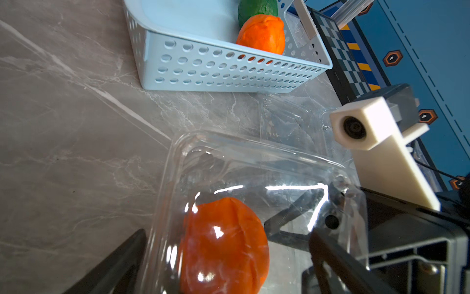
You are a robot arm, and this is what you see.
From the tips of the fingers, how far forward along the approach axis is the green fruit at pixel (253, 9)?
Approx. 10.6 inches
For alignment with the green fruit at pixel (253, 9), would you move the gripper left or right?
Right
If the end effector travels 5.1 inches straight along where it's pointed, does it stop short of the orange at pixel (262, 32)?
Yep
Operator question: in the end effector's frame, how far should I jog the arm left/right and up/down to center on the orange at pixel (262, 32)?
Right 1.7 inches; up 4.6 inches
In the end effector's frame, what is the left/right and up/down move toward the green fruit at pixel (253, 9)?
Right 1.5 inches; up 5.9 inches
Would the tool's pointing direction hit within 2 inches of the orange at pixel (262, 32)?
Nope
